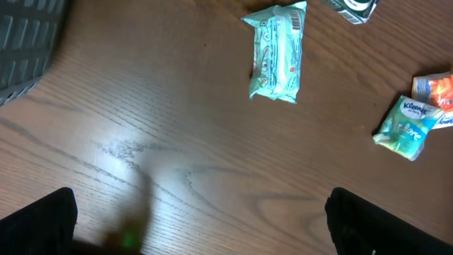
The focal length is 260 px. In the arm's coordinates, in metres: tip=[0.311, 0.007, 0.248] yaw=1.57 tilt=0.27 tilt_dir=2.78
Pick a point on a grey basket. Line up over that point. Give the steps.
Grey basket: at (4, 2)
Going straight down, the gripper lands at: (179, 98)
Offset right in the image ≈ -0.119 m
Offset up in the image ≈ 0.087 m
Image right, in the arm's axes = (cos(yaw), sin(yaw)) = (cos(1.57), sin(1.57)) = (0.001, 1.000)
Image up, in the arm's axes = (-sin(yaw), cos(yaw)) = (-1.000, 0.001)
Move = offset right · image right + offset up · image up = -0.119 · (0.001, 1.000) + 0.087 · (-1.000, 0.001) = (-0.087, -0.119) m
Target = tip + move = (0.311, 0.007) + (-0.087, -0.119) = (0.224, -0.112) m
Distance to move = √((-0.087)² + (-0.119)²) = 0.147 m
Lined up before moving (within 0.02 m)? 0.147 ≥ 0.02, so no
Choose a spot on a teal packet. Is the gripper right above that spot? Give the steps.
Teal packet: at (276, 22)
Going straight down, the gripper lands at: (179, 98)
Offset right in the image ≈ 0.111 m
Offset up in the image ≈ 0.094 m
Image right, in the arm's axes = (cos(yaw), sin(yaw)) = (cos(1.57), sin(1.57)) = (0.001, 1.000)
Image up, in the arm's axes = (-sin(yaw), cos(yaw)) = (-1.000, 0.001)
Move = offset right · image right + offset up · image up = 0.111 · (0.001, 1.000) + 0.094 · (-1.000, 0.001) = (-0.094, 0.111) m
Target = tip + move = (0.311, 0.007) + (-0.094, 0.111) = (0.217, 0.118) m
Distance to move = √((-0.094)² + 0.111²) = 0.145 m
Lined up (within 0.02 m)? 0.145 ≥ 0.02, so no
